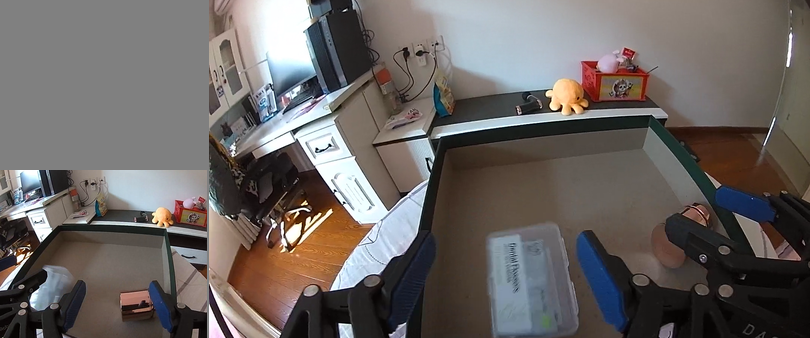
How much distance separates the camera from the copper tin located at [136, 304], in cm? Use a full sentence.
In this image, the depth of the copper tin located at [136, 304] is roughly 13.9 centimetres.

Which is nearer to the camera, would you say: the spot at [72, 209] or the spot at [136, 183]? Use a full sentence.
Measured from the camera, the closer of the spot at [72, 209] and the spot at [136, 183] is the spot at [136, 183].

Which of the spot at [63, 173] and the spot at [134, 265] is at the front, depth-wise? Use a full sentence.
Looking at the spot at [63, 173] and the spot at [134, 265], what sits nearer the lens is the spot at [134, 265].

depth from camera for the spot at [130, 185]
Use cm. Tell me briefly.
The spot at [130, 185] is at a depth of 103.4 centimetres.

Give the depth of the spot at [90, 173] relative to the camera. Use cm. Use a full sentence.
In camera coordinates, the spot at [90, 173] has a depth of 106.1 centimetres.

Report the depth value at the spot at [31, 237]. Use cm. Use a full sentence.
The camera is separated from the spot at [31, 237] by 200.1 centimetres.

